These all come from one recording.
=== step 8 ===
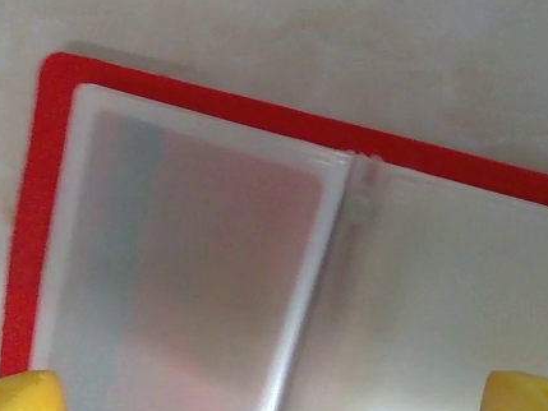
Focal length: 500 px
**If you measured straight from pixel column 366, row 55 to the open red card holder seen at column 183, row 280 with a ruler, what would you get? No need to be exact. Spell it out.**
Six centimetres.

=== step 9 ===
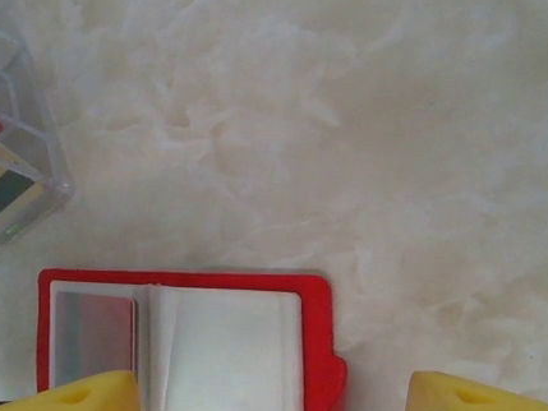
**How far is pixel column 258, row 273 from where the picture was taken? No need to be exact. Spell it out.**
Twenty centimetres.

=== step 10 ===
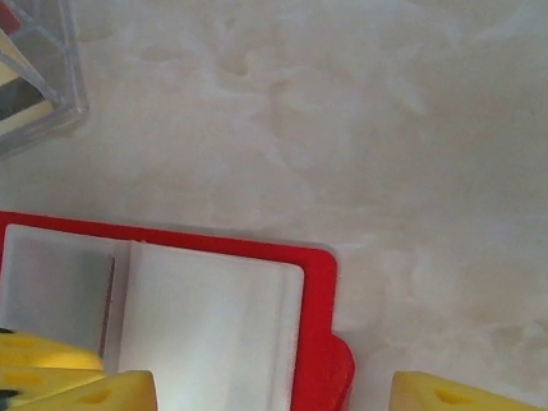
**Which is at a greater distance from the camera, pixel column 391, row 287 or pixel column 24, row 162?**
Pixel column 24, row 162.

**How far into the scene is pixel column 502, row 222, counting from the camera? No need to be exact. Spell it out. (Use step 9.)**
Sixteen centimetres.

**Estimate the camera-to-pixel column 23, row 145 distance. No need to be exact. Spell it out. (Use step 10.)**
Twenty-three centimetres.

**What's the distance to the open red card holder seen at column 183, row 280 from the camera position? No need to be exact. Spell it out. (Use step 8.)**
Eleven centimetres.

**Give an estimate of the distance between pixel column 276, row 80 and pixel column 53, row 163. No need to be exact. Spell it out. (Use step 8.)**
Six centimetres.

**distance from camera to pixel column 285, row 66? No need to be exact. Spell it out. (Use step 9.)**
Twenty centimetres.

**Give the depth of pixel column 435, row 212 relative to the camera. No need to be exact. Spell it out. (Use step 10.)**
Seventeen centimetres.

